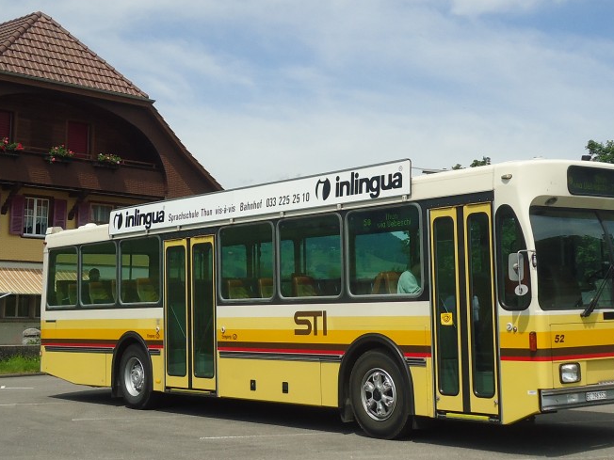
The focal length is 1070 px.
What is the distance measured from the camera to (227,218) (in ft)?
48.5

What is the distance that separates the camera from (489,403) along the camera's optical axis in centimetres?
1071

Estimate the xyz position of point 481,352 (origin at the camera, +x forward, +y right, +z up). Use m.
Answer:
(10.83, 1.77, -1.24)

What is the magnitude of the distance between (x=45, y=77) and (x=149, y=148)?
6306 mm

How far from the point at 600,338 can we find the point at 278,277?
177 inches

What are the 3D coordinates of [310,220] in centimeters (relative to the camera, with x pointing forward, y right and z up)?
(1329, 4, 12)

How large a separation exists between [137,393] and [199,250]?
2873mm

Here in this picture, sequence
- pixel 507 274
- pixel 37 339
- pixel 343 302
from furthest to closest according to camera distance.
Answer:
1. pixel 37 339
2. pixel 343 302
3. pixel 507 274

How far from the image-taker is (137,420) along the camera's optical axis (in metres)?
15.1

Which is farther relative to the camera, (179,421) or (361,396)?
(179,421)

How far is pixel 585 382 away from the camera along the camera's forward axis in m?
10.6

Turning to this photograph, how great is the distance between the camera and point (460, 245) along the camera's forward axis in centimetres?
1119

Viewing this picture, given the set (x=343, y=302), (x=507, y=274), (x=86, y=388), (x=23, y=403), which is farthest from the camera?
(x=86, y=388)

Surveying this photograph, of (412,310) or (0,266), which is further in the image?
(0,266)

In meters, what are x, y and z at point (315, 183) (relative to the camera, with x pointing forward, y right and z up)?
(13.25, 0.10, 0.57)

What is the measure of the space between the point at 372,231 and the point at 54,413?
258 inches

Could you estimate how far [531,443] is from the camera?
11584mm

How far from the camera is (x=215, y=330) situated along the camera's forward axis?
48.9ft

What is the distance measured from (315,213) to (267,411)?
13.9 ft

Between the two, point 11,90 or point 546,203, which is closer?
point 546,203

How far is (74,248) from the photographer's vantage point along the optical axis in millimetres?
18360

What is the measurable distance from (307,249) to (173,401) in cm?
574

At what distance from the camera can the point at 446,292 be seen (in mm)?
11261
